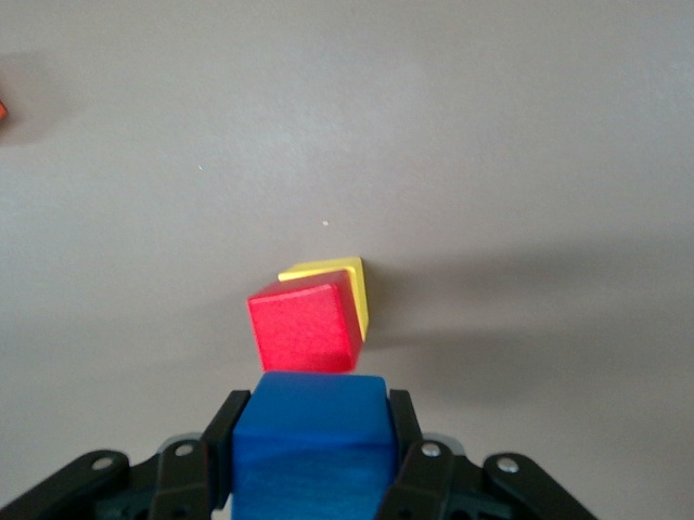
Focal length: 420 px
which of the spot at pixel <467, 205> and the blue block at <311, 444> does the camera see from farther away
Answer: The spot at pixel <467, 205>
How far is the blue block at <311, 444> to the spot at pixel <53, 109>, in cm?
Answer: 33.0 centimetres
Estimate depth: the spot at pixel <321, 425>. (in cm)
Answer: 13.4 centimetres
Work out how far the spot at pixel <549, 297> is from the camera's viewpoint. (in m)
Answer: 0.295 metres
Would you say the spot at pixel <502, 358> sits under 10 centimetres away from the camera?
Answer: No
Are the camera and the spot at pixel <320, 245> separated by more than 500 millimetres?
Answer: No
